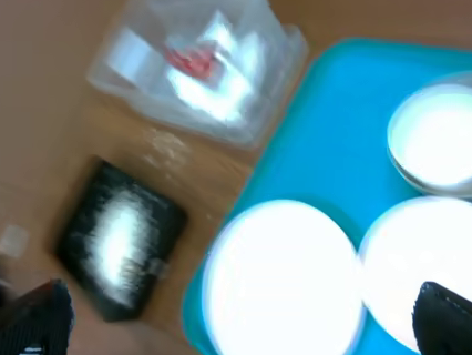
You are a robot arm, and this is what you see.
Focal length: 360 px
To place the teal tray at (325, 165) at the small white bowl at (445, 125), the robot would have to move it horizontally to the right in the image.
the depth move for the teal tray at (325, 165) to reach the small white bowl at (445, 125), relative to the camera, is closer
